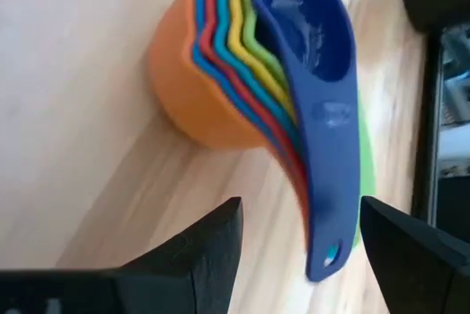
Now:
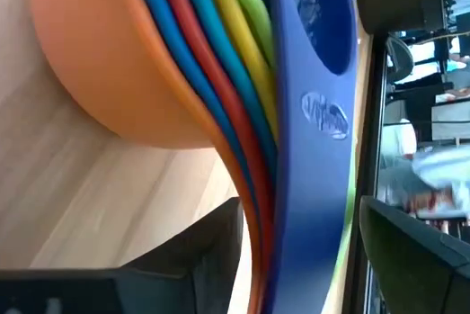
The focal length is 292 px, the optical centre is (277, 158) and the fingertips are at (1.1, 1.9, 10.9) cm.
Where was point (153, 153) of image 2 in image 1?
[226, 155]
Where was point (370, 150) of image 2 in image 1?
[427, 150]
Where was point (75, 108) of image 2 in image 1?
[177, 132]
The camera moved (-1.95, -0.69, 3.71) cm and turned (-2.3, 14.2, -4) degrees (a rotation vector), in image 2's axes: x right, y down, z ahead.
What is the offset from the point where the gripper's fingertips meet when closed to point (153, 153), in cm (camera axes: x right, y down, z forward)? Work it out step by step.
Same point in image 1: (226, 155)
Lens distortion: small, but the point shifts too little to triangulate reliably
Depth: about 11.3 cm
Right of the camera = (x - centre x) * depth / focal length = (153 - 277) * 11.3 / 292 = -4.8 cm
Down from the camera = (y - centre y) * depth / focal length = (153 - 158) * 11.3 / 292 = -0.2 cm
Offset = (right, down, depth) - fingertips = (-4.8, -0.2, 11.3) - (1.1, 1.9, 10.9) = (-5.9, -2.1, 0.4) cm
Would the fingertips close on that exact spot? no
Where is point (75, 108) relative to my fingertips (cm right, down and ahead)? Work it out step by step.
Same point in image 1: (177, 132)
Lens distortion: small, but the point shifts too little to triangulate reliably
Depth: about 9.0 cm
Right of the camera = (x - centre x) * depth / focal length = (75 - 277) * 9.0 / 292 = -6.2 cm
Down from the camera = (y - centre y) * depth / focal length = (108 - 158) * 9.0 / 292 = -1.5 cm
Offset = (right, down, depth) - fingertips = (-6.2, -1.5, 9.0) - (1.1, 1.9, 10.9) = (-7.3, -3.4, -1.9) cm
Would the fingertips close on that exact spot? no
